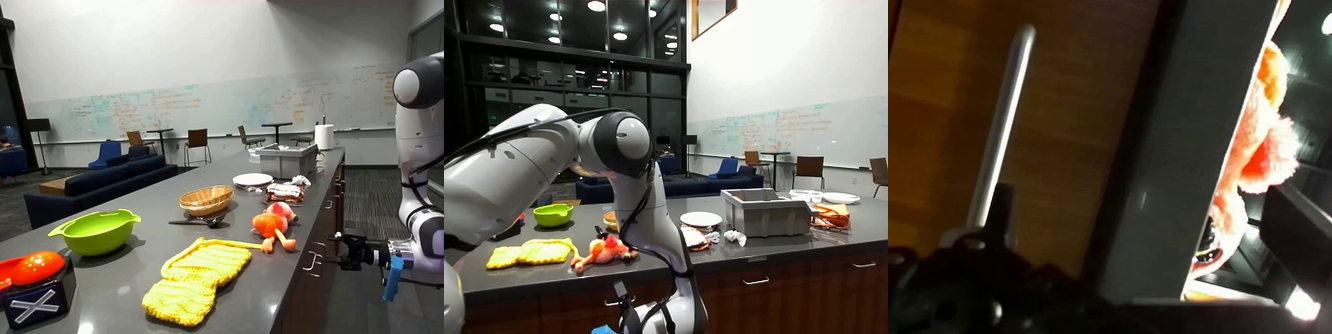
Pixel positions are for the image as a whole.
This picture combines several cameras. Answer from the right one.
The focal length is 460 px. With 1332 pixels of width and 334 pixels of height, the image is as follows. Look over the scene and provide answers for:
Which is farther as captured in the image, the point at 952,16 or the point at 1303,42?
the point at 1303,42

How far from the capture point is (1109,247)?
0.213m

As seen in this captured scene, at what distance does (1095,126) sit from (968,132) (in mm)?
60

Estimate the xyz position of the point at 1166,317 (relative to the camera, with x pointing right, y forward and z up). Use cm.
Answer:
(1.1, 9.5, -3.0)

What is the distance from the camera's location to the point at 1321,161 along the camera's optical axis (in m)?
6.157

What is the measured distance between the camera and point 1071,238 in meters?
0.227

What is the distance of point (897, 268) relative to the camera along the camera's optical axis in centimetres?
9.9

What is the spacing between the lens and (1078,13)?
0.207m

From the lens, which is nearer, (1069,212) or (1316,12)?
(1069,212)

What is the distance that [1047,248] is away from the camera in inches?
8.88

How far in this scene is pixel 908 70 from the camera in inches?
7.74

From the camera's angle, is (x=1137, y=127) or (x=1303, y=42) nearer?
(x=1137, y=127)

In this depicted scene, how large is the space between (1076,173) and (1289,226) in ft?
0.334

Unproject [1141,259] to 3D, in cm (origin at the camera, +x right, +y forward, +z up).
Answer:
(1.4, 21.4, -4.3)

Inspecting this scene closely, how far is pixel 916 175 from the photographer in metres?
0.207

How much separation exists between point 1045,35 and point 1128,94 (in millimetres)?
48

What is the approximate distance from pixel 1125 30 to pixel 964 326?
15.0cm

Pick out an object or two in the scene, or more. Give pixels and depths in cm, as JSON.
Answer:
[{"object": "countertop", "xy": [1196, 116], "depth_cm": 20.7}]
